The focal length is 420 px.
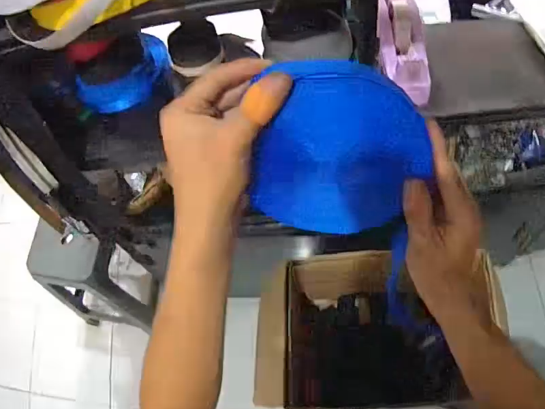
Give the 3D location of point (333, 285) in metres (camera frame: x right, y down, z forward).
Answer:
(0.127, 0.174, 0.878)

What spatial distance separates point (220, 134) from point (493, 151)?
2.256ft

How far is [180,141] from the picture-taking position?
0.272m

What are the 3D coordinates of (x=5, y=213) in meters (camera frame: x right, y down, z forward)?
(-1.415, 0.096, 1.896)

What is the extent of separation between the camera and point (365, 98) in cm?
26.7

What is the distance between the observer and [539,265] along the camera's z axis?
4.501 ft

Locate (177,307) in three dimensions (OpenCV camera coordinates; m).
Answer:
(-0.071, 0.077, 0.300)

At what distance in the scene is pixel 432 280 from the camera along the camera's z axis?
0.307 metres

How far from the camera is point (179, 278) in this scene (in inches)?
11.61

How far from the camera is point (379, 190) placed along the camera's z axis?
29.5 centimetres

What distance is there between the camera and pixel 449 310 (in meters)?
0.320

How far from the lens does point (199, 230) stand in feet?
0.907

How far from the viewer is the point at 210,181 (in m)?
0.266
